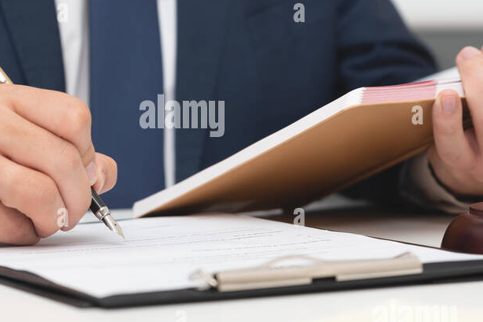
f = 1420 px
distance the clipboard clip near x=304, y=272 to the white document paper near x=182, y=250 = 3.6 inches
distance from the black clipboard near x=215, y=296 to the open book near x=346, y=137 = 7.4 inches
